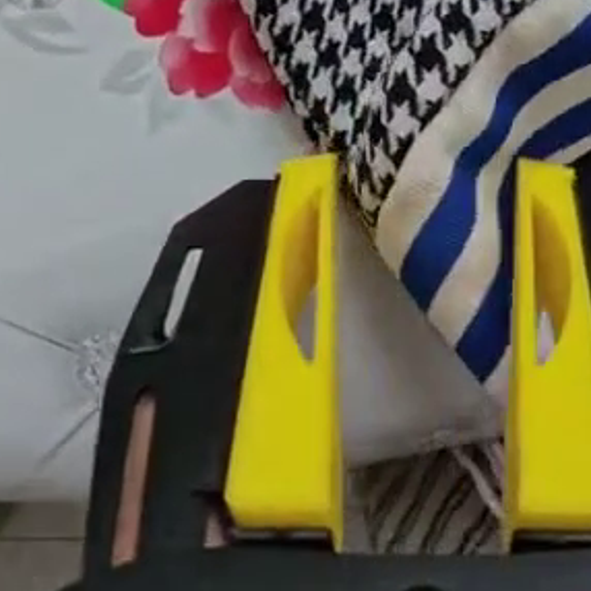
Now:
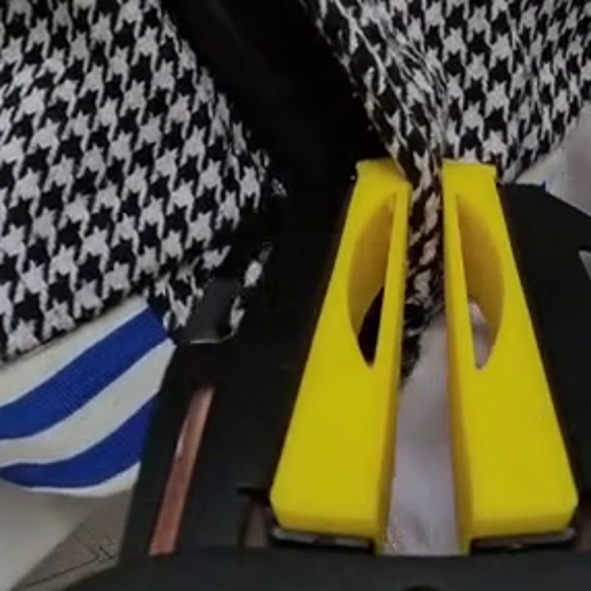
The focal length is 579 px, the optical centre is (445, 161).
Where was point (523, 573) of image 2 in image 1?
on the gripper
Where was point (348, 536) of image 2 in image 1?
on the gripper
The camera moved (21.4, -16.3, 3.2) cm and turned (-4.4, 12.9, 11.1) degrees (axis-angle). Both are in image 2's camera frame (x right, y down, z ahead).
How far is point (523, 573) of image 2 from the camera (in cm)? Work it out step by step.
Match in image 1: it moves with the camera, so can't triangulate
Depth ~ 4.9 cm
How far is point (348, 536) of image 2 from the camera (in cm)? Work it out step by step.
Match in image 1: it moves with the camera, so can't triangulate
Depth ~ 6.0 cm
